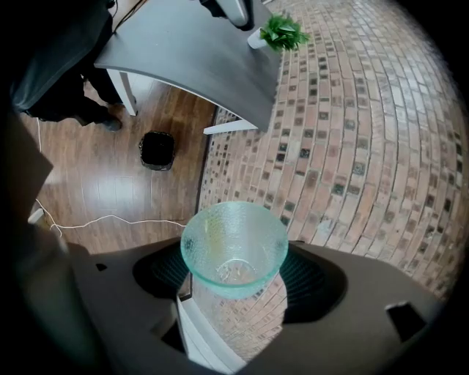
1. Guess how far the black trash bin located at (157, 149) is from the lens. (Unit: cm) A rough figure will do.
About 83 cm.
